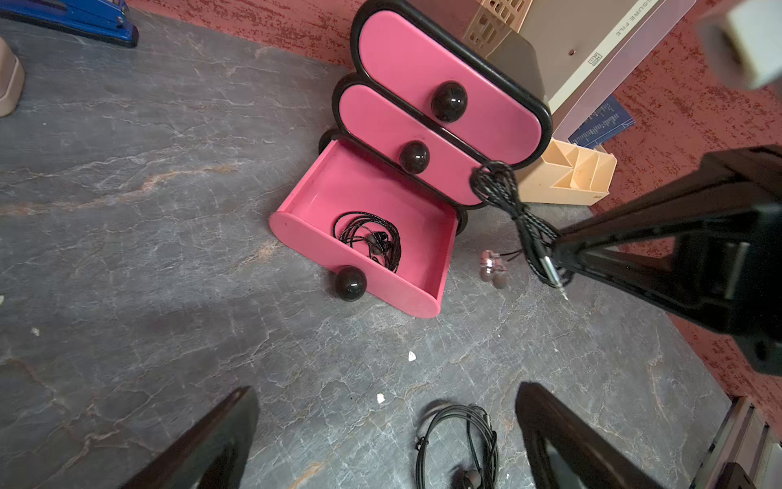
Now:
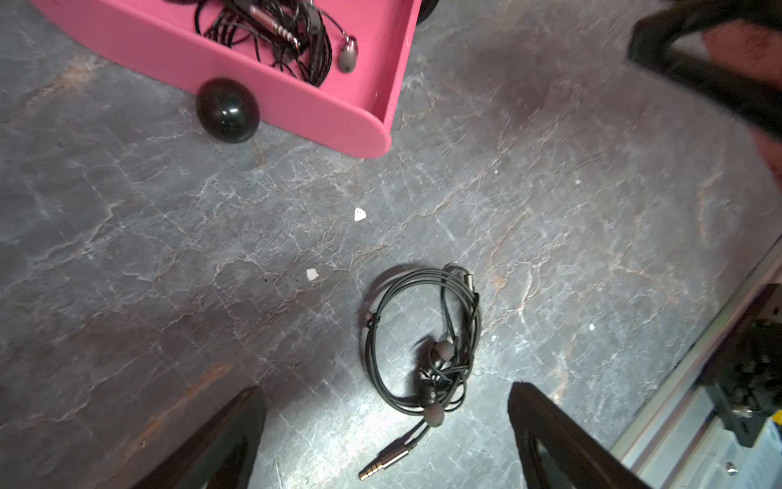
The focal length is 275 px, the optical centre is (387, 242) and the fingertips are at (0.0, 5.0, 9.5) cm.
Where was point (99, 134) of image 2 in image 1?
[271, 285]
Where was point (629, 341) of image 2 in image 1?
out of view
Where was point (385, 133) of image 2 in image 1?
[437, 305]
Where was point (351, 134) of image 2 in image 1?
[415, 304]
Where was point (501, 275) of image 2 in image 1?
[509, 419]
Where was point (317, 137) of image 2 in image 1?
[391, 300]
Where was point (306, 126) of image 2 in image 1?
[387, 294]
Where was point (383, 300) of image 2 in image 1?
[430, 427]
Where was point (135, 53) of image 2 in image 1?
[300, 243]
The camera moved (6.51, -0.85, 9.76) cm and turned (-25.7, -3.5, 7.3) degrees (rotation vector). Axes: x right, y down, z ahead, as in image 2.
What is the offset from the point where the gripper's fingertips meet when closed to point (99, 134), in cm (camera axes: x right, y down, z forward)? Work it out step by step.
Match in image 1: (271, 285)
Lens distortion: small
Corrected for the turn = (271, 285) rotated by (25.7, 3.5, -7.3) degrees = (287, 173)
Shift in x = 287 - 99 = 188 px
Pixels from centre = 287 - 387 = -100 px
Depth = (focal length * move right - pixels from centre * move ahead) / shift = (275 * 6.51 - (-100) * 9.76) / 188 = (1790.25 - (-976)) / 188 = 2766.25 / 188 = 14.7 cm
Right of the camera ≈ -15.5 cm
Down from the camera ≈ -5.4 cm
Offset = (right, down, depth) - fingertips = (-15.5, -5.4, 14.7) - (0.0, 5.0, 9.5) = (-15.5, -10.4, 5.2) cm
Is that point where the fingertips would close? no
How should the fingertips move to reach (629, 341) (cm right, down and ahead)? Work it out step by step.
Match in image 1: out of view, so can't triangulate
Depth ≈ 24.6 cm
Right of the camera ≈ 21.7 cm
Down from the camera ≈ 8.3 cm
Offset = (right, down, depth) - fingertips = (21.7, 8.3, 24.6) - (0.0, 5.0, 9.5) = (21.7, 3.3, 15.1) cm
Is that point where the fingertips would close? no
